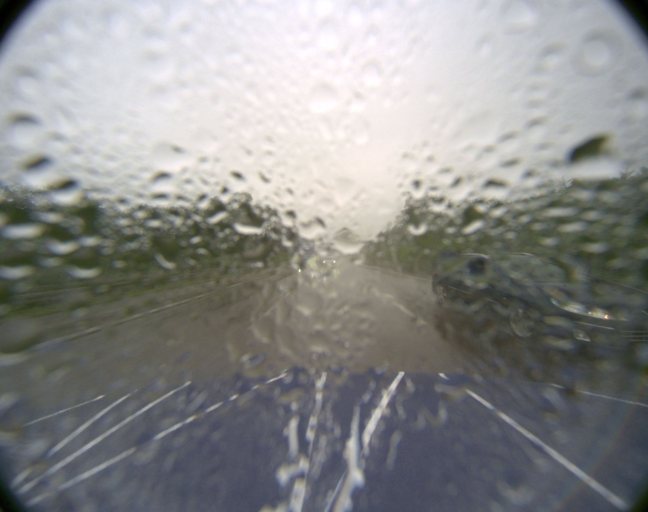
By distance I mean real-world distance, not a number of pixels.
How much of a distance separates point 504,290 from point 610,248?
10.9 feet

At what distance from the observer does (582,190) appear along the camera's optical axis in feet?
88.8

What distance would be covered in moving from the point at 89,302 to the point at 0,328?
495cm

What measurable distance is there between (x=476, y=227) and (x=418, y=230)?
32852 mm

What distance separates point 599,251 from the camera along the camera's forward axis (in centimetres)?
602

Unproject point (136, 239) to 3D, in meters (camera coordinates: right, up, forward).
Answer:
(-45.39, 4.64, 54.65)

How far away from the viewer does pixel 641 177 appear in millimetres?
21733

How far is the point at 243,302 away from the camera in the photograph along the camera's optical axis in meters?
8.78

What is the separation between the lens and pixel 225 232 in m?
57.7

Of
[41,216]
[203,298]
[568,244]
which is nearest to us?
[568,244]

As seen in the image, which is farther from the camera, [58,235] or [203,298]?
[58,235]

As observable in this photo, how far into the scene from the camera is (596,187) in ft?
91.5

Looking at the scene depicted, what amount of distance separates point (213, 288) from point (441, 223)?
191 ft

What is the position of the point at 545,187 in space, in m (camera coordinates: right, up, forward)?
(31.02, 9.97, 32.01)

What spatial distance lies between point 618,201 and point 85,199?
88.8 meters

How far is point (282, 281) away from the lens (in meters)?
15.7

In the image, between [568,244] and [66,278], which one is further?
[66,278]

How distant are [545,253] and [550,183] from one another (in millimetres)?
36652

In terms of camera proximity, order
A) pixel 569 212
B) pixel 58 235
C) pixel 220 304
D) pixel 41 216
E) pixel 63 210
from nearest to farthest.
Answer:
pixel 220 304, pixel 569 212, pixel 58 235, pixel 63 210, pixel 41 216

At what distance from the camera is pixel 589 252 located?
6.14 meters

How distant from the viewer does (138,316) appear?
7.07m

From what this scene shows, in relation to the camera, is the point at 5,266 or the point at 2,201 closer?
the point at 5,266

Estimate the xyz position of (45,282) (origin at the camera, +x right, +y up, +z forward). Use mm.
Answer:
(-12953, -1130, 10542)
